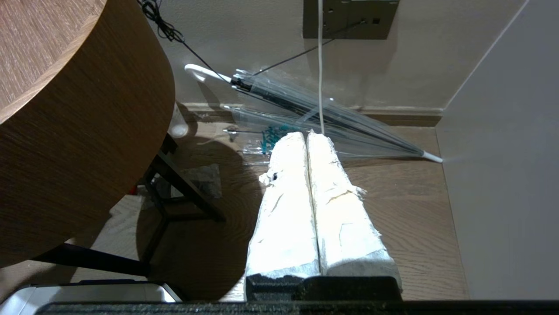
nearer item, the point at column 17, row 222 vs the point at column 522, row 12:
the point at column 17, row 222
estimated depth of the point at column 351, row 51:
618 mm
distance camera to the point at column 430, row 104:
770 mm
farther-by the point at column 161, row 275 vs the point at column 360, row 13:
178 mm
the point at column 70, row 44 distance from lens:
222 mm
